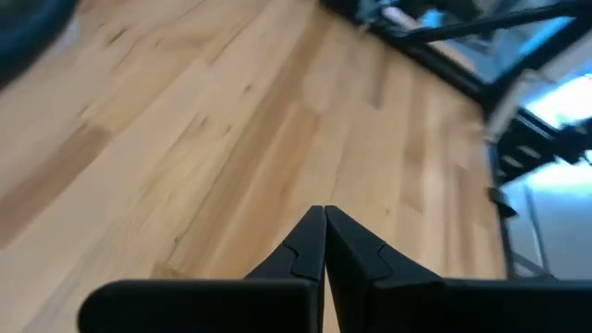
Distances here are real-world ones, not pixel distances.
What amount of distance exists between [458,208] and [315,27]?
14.88 inches

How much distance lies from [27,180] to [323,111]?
0.322 m

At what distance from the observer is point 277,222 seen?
303 mm

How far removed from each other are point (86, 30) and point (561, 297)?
42.5 centimetres

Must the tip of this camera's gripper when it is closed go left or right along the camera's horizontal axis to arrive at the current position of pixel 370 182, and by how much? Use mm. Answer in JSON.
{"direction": "right", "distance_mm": 83}

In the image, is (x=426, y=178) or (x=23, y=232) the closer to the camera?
(x=23, y=232)

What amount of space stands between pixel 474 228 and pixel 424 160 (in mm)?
120

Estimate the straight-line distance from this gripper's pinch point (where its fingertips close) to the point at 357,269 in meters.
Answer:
0.044

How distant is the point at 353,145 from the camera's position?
40.9 centimetres

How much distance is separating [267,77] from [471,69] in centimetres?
51.9

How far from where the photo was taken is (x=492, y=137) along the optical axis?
1.914ft

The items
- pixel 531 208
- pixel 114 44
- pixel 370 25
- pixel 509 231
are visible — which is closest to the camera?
pixel 114 44

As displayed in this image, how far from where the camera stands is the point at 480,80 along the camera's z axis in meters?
0.656

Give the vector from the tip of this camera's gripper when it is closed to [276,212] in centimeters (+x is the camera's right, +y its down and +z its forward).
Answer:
(-3.3, 2.5, 19.9)

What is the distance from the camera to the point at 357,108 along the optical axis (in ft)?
1.491

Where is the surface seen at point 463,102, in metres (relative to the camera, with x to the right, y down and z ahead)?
(0.345, -0.140, 0.619)

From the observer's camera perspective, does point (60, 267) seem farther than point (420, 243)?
No

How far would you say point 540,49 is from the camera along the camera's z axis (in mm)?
544

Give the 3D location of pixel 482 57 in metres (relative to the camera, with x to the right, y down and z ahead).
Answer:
(0.439, -0.266, 0.706)

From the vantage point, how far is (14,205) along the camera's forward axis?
0.722 ft

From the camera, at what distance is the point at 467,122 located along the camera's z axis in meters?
0.580

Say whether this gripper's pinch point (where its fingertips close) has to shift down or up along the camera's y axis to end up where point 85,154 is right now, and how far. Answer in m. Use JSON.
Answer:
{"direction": "up", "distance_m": 0.033}

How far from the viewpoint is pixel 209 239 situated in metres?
0.267

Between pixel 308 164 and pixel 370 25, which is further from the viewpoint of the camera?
pixel 370 25

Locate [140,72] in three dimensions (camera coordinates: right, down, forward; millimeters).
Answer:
(-173, -106, 325)

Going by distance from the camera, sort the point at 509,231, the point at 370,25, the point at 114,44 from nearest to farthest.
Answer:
1. the point at 114,44
2. the point at 509,231
3. the point at 370,25

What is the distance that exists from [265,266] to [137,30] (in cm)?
39.1
